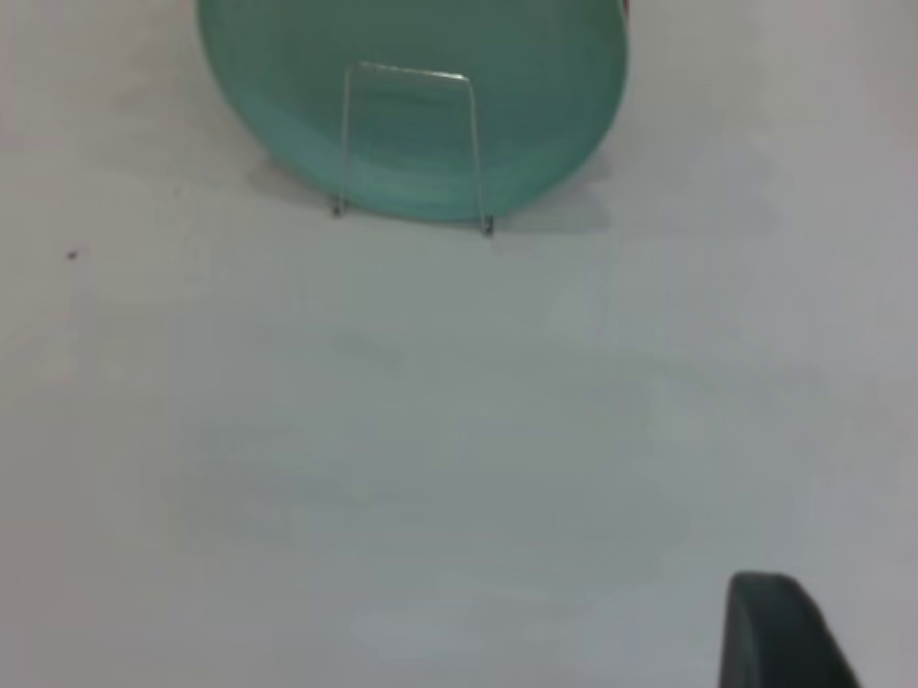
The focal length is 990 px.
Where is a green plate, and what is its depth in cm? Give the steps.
Location: (284, 67)
Endpoints: (242, 118), (613, 118)
Size in the image = 613 - 242 = 371 px
Physical size ≈ 19.9 cm
Distance from the camera = focal length · physical size / size in the image = 990 · 19.9 / 371 = 53.1 cm
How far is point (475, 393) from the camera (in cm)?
49.7
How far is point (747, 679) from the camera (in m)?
0.110
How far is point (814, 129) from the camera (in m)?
0.606
